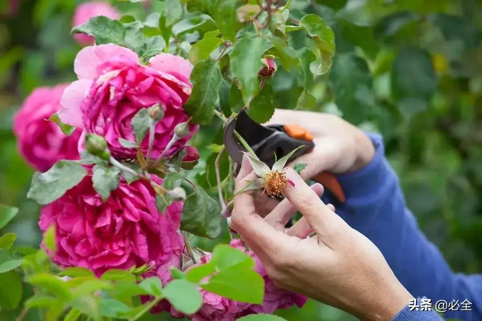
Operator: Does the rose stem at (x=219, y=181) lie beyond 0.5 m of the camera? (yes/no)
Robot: Yes
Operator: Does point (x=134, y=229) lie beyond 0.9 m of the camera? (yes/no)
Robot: No
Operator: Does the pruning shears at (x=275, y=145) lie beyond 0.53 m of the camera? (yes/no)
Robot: Yes
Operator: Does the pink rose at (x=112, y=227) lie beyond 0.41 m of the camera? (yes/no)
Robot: Yes
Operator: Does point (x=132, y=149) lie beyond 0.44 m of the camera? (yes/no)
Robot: Yes
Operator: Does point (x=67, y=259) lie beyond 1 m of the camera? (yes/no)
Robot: No
